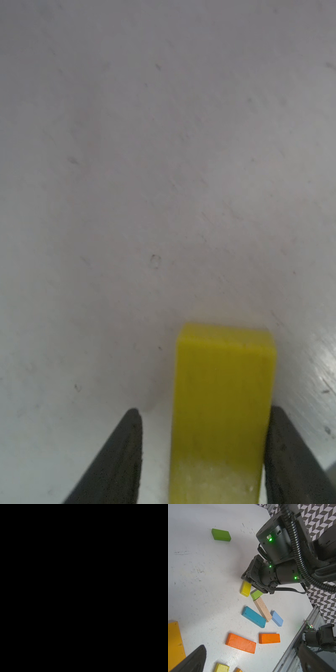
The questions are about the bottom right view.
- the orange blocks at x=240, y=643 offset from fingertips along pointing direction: 0.11 metres
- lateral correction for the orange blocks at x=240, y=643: left
